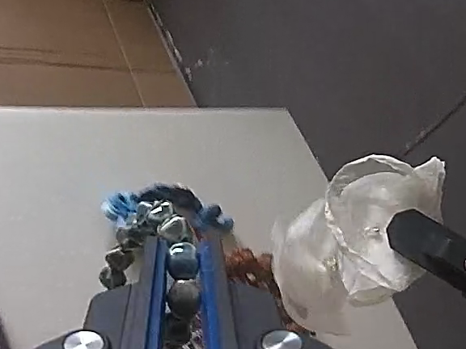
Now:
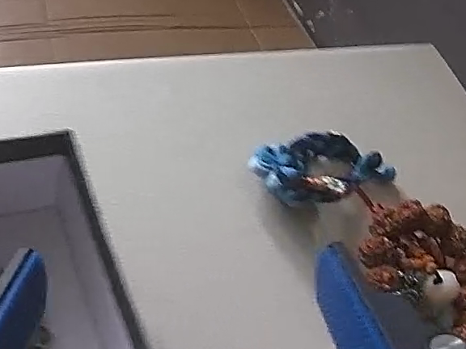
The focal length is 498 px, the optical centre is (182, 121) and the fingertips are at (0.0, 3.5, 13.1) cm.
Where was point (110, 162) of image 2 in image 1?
out of view
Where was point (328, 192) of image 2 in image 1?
[171, 236]
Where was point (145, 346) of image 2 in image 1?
out of view
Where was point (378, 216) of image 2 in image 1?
[214, 259]
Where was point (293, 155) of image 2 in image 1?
[141, 203]
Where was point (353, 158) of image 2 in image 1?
[196, 209]
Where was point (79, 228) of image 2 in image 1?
out of view
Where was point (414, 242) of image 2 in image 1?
[243, 283]
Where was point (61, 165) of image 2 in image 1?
out of view
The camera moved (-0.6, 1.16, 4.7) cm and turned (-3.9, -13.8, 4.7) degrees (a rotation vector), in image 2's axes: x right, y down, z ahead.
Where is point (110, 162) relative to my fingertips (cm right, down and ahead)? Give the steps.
Same point in image 1: out of view, so can't triangulate
Estimated depth ≈ 25.0 cm
Right of the camera = (x - centre x) × depth / focal length = (110 - 182) × 25.0 / 498 = -3.6 cm
Down from the camera = (y - centre y) × depth / focal length = (162 - 121) × 25.0 / 498 = 2.1 cm
Offset = (right, down, depth) - fingertips = (-3.6, 2.1, 25.0) - (0.0, 3.5, 13.1) = (-3.6, -1.4, 11.9) cm
Between the fingers? no
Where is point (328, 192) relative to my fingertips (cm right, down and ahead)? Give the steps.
Same point in image 1: (171, 236)
Lens distortion: too large to triangulate
Estimated depth ≈ 24.6 cm
Right of the camera ≈ 7.5 cm
Down from the camera ≈ 3.7 cm
Offset = (right, down, depth) - fingertips = (7.5, 3.7, 24.6) - (0.0, 3.5, 13.1) = (7.5, 0.2, 11.5) cm
Between the fingers? no
